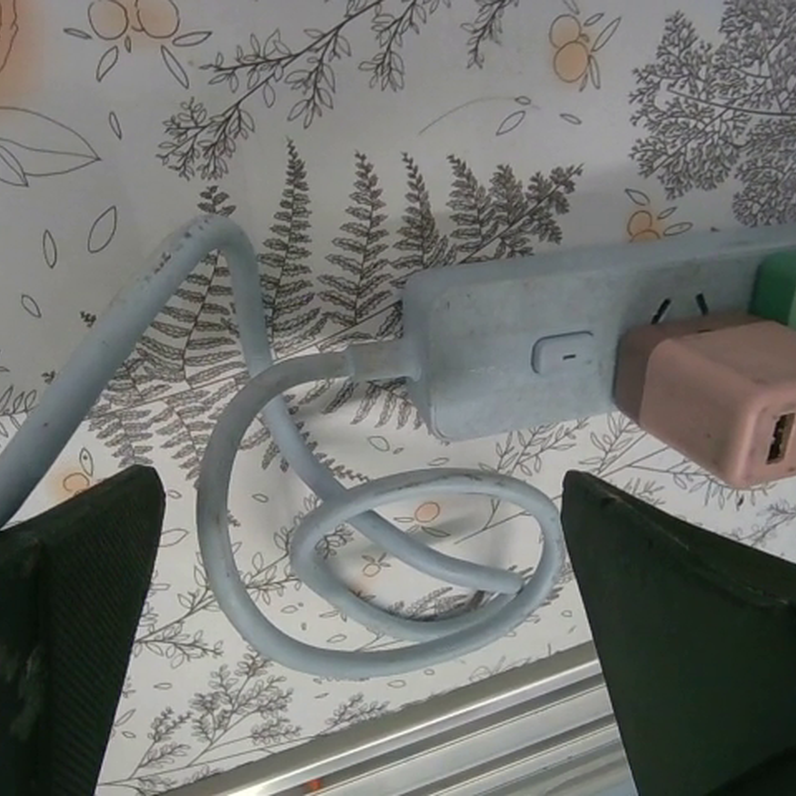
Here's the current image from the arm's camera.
**Question:** Would a leftward sideways sweep of the gripper, in the camera's view, be the direction that could clip the power strip?
**Answer:** no

**Question:** If you extend the line from the power strip through the pink plug beyond the pink plug, does it keep heading left or right horizontally?
**Answer:** right

**Question:** If this photo were rotated 180 degrees, would the pink plug end up right of centre?
**Answer:** no

